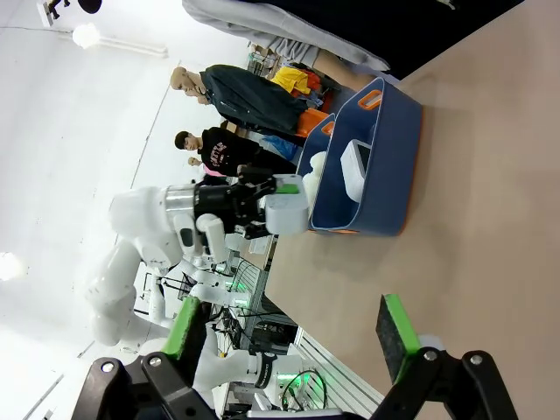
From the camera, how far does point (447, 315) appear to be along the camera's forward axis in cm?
34.8

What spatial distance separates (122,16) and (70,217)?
2767mm

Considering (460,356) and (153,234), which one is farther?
(153,234)

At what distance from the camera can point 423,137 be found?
49.9cm

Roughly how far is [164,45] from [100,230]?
2.70m

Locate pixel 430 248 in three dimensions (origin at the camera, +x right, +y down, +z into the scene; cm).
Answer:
(21.5, 4.6, 42.1)

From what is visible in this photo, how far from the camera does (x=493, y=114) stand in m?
0.35

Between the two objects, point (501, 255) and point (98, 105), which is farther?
point (98, 105)

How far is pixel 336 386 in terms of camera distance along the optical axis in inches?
30.57

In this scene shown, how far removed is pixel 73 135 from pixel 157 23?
1873 mm

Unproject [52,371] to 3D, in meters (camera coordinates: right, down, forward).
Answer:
(-2.859, 1.941, 2.872)

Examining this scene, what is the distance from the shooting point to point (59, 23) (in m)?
3.16

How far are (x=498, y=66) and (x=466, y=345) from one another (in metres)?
0.38

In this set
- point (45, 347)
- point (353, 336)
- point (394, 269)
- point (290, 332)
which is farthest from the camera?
point (45, 347)

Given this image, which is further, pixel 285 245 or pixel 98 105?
pixel 98 105

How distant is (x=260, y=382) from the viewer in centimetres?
94.7

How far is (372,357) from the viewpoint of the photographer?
1.526ft

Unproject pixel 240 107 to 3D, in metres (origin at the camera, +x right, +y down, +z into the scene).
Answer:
(-0.275, -0.736, 2.047)

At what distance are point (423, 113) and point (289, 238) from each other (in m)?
0.68

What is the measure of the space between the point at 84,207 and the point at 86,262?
2.364 ft

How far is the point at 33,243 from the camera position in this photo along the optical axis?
3.31m

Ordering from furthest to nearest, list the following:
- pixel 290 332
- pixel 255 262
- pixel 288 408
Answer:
1. pixel 290 332
2. pixel 255 262
3. pixel 288 408

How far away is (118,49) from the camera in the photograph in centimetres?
374.5
